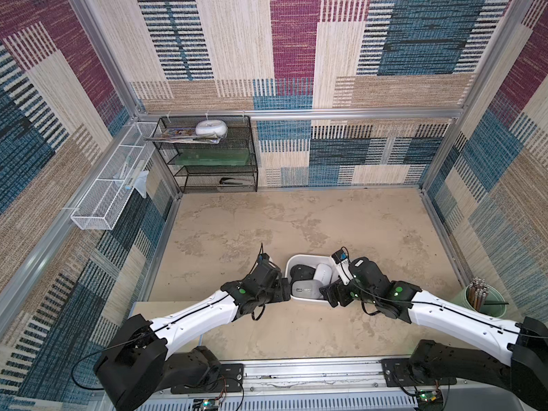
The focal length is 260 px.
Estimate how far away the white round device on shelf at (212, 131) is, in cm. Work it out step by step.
Endpoints: (196, 131), (227, 131)
Actual size ~ 10.7 cm
Size in the image = 227 - 196 = 31 px
Depth = focal length * actual size / size in the image = 260 * 10.7 / 31 = 89.7 cm
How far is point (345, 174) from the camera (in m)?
1.220
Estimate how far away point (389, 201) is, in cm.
118.3
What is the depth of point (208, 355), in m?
0.674
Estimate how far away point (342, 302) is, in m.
0.720
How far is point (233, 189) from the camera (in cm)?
109.9
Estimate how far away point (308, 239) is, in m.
1.047
